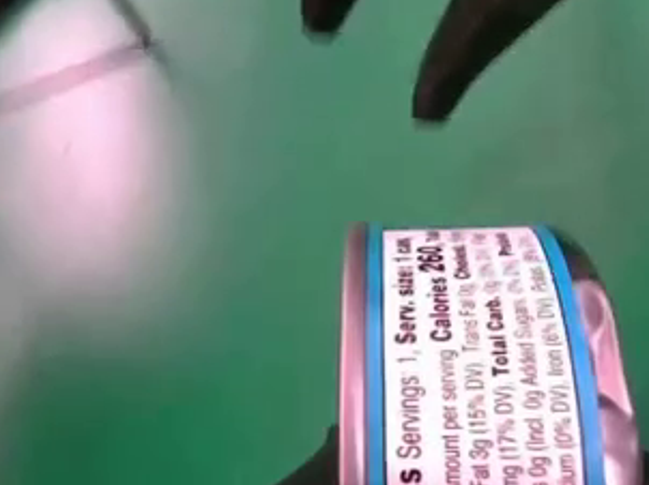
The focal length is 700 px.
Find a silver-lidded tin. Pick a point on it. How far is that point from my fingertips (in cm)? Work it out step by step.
Where the fingertips would meet: at (471, 460), depth ≈ 11.0 cm
Silver-lidded tin: at (488, 430), depth ≈ 8.0 cm
Ahead = object depth − fingertip depth = 8.0 − 11.0 = -3.0 cm
Right of the fingertips ≈ -0.1 cm
Down from the fingertips ≈ -0.9 cm
Total distance = √(ahead² + right² + down²) = √((-3.0)² + (-0.1)² + (-0.9)²) = 3.1 cm
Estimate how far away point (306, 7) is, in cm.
19.3
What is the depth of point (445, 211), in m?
0.238
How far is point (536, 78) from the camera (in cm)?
26.4
